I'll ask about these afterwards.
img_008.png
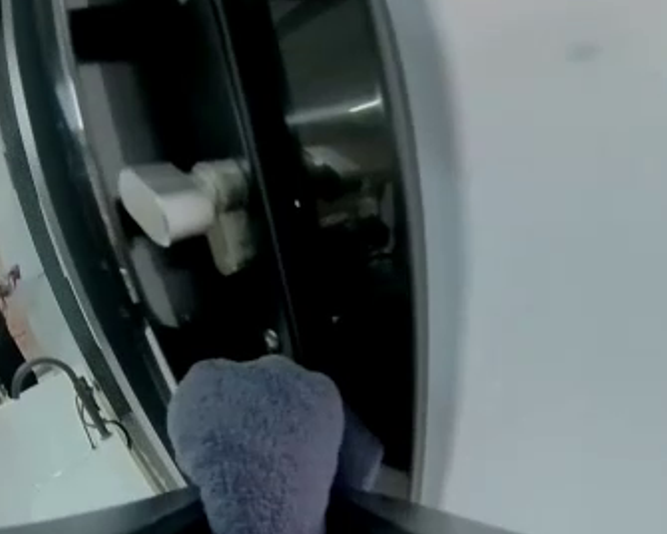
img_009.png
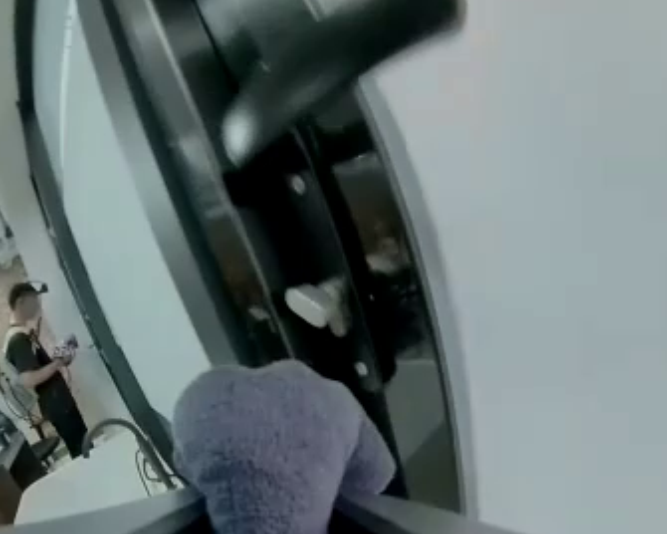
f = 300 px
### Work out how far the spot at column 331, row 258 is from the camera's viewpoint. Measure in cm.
Roughly 17.3 centimetres.

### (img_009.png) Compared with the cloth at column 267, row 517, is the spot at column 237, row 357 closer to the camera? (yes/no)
no

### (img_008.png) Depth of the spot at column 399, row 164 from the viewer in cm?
The spot at column 399, row 164 sits about 7.5 centimetres away.

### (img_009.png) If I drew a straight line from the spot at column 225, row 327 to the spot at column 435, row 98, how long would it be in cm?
18.9 centimetres

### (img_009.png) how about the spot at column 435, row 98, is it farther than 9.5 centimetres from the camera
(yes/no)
yes

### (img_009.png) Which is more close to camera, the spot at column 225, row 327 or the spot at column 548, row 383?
Pretty sure it's the spot at column 548, row 383.

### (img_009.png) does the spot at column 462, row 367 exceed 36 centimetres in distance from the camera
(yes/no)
no

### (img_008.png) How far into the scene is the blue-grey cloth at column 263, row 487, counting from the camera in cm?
Maybe 6.8 centimetres.

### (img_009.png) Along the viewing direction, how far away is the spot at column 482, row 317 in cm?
It's roughly 15.7 centimetres from the lens.

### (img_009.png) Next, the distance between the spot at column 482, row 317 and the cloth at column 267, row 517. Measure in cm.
The distance is about 14.2 centimetres.

